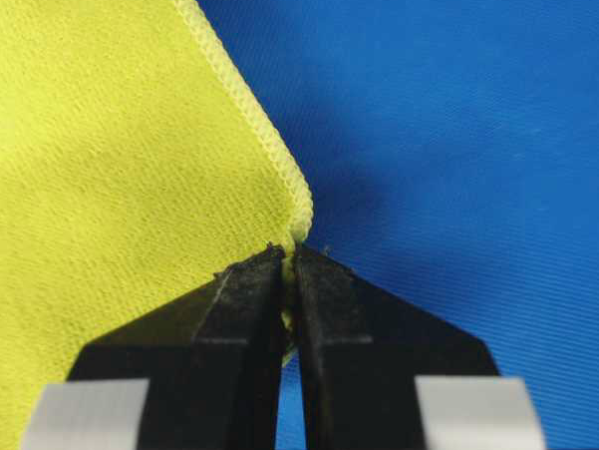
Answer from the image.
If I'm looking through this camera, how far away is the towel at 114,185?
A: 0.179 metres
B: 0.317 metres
A
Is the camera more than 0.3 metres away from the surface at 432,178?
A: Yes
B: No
B
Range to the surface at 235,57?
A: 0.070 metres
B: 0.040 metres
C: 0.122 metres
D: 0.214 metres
D
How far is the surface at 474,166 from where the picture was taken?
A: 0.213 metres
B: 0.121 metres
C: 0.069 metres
A
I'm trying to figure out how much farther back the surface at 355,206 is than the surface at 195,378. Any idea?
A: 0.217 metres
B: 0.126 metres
B
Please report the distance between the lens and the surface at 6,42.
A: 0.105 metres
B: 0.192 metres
B
